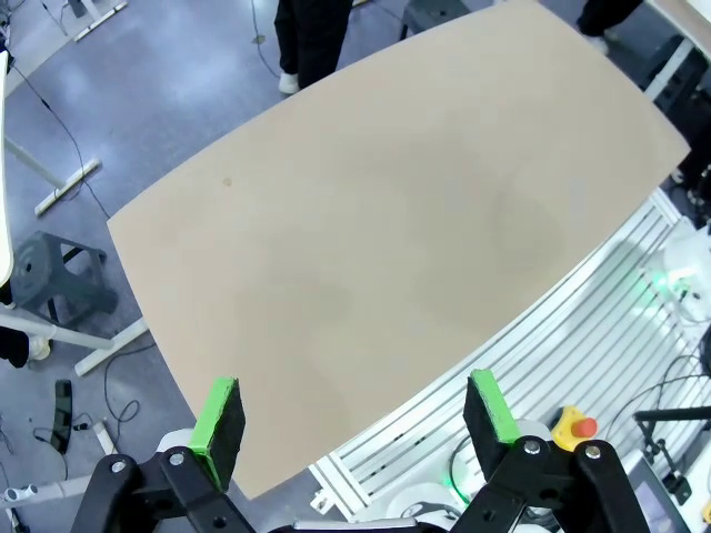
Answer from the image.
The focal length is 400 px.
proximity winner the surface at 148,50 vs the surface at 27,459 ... The surface at 27,459
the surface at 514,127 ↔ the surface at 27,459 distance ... 7.9 ft
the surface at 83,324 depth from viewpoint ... 5.2 ft
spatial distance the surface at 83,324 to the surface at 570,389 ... 6.2 ft
